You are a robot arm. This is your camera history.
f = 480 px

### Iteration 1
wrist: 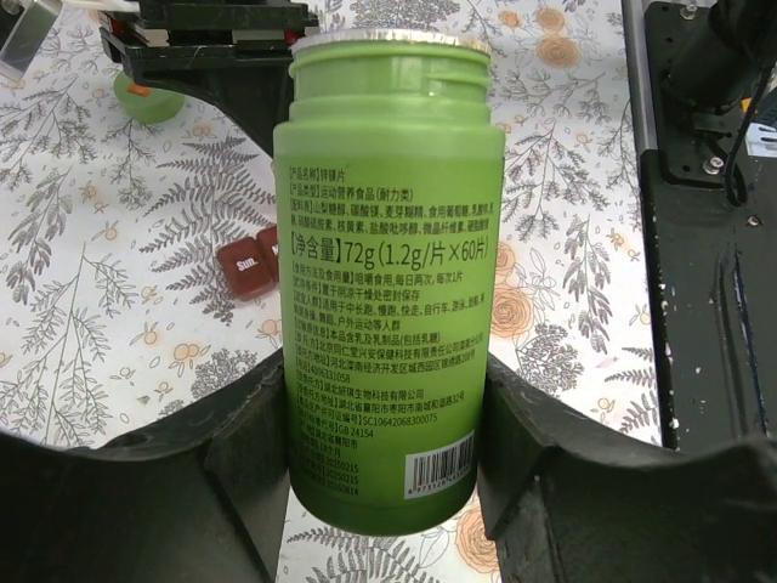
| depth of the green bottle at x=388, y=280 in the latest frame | 0.09m |

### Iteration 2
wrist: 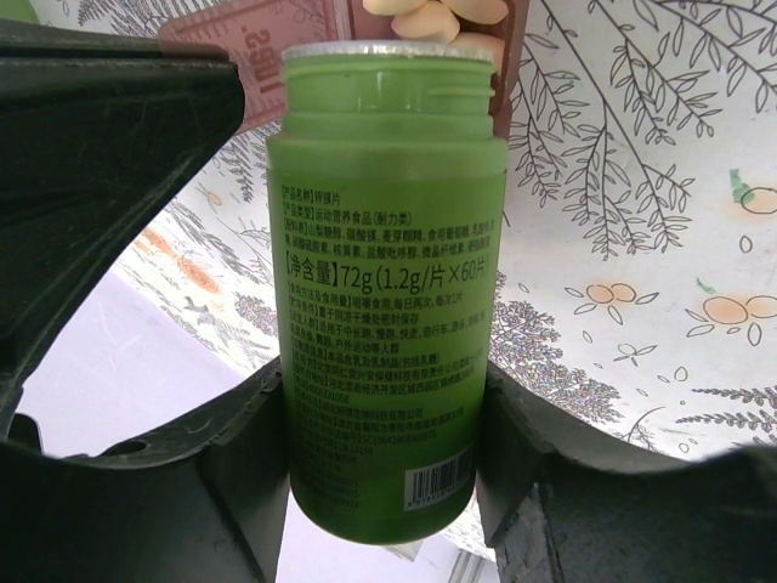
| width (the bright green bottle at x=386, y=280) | 0.05m |
